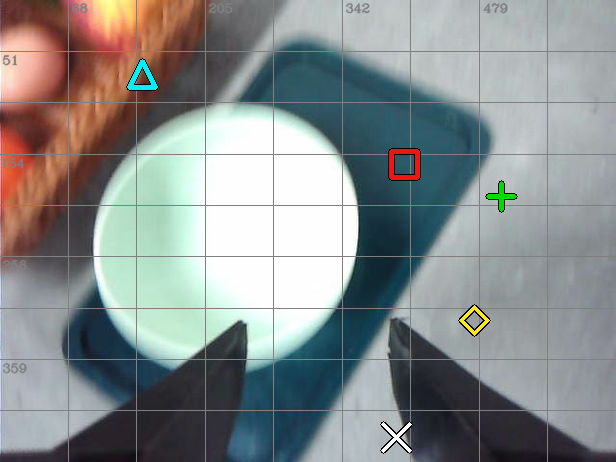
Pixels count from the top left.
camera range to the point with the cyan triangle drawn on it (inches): 10.0
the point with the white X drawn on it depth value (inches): 9.4
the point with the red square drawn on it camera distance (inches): 10.8
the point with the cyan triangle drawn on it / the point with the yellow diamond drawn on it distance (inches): 9.4
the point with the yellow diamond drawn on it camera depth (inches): 9.8
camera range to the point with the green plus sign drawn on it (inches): 10.5
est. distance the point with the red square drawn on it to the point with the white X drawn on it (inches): 6.3
